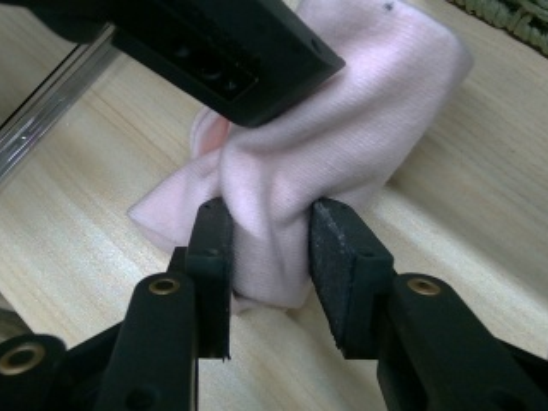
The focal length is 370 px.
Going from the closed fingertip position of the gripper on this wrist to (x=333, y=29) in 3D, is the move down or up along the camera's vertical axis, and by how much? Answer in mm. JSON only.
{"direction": "up", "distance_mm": 47}

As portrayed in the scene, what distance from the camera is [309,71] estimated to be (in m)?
0.060

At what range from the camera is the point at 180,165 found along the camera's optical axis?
128 mm

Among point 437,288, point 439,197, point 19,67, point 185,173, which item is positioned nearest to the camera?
point 437,288

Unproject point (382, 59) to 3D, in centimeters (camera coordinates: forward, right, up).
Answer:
(8.6, 2.4, 3.3)

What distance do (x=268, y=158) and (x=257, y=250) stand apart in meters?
0.021

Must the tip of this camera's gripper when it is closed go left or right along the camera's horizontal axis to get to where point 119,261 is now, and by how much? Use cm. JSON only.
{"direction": "left", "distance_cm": 5.2}

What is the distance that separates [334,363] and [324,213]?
54 mm

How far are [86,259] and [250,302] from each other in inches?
2.70

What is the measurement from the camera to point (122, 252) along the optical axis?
0.125 meters

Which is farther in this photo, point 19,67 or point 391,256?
point 19,67

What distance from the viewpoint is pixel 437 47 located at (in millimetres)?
85

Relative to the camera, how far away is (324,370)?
11.3 cm

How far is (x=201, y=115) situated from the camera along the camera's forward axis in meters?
0.119

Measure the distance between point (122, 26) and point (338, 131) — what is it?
0.049 m

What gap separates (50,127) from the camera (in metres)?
0.135

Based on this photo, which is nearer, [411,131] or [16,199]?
[411,131]

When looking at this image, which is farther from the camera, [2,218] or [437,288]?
[2,218]

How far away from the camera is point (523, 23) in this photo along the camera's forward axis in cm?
11.6

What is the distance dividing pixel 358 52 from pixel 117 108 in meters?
0.091

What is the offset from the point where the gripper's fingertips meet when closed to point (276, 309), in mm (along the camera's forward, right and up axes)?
(3, 2, -26)

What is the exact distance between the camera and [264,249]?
8.6 centimetres

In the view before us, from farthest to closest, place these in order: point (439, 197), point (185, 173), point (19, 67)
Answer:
point (19, 67), point (439, 197), point (185, 173)

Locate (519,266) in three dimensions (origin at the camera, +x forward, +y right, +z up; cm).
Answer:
(11.3, 7.0, -1.7)

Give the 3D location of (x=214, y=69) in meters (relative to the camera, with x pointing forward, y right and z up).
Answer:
(0.067, -0.011, 0.025)

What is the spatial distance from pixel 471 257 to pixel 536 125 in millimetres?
44

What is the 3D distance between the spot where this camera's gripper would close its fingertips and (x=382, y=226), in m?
0.035
